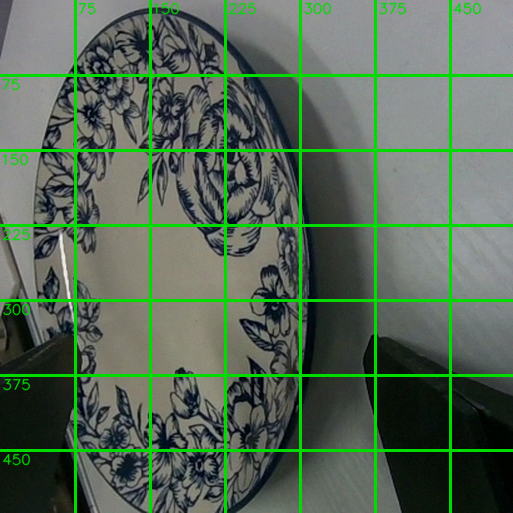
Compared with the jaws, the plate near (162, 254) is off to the left.
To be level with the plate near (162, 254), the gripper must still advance 71 millimetres.
